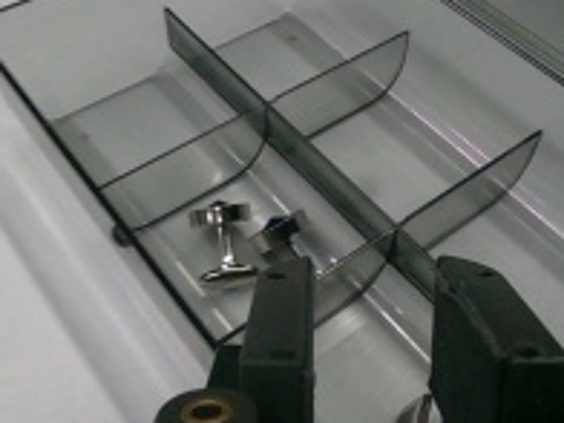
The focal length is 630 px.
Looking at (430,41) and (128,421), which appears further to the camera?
(430,41)

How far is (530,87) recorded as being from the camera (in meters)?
0.189

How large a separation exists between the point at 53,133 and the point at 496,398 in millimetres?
129

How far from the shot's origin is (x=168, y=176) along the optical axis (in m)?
0.186

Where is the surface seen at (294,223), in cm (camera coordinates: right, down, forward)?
(0.4, 0.4, 17.8)

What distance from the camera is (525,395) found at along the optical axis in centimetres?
6.7

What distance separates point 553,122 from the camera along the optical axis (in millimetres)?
218

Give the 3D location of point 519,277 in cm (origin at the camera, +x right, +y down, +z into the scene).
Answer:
(7.1, 2.0, 18.2)

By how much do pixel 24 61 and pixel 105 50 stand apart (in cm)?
2.7

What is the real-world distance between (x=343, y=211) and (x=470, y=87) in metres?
0.079

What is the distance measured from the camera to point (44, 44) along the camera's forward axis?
0.204 m

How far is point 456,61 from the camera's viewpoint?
222 mm

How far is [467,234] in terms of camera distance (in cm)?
19.2

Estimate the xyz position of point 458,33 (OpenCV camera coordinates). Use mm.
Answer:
(59, -58, 208)

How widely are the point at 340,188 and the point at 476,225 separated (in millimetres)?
48

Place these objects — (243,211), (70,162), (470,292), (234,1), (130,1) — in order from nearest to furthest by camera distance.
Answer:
(470,292), (70,162), (243,211), (130,1), (234,1)

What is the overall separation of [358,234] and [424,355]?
0.043m

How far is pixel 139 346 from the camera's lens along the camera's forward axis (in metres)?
0.173

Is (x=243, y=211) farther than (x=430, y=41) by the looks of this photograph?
No

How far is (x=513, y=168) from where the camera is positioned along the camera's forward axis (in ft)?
0.622

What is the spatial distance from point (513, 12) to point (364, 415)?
0.616 ft

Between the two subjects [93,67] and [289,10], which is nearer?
[93,67]

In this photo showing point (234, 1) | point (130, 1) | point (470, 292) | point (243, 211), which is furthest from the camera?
point (234, 1)
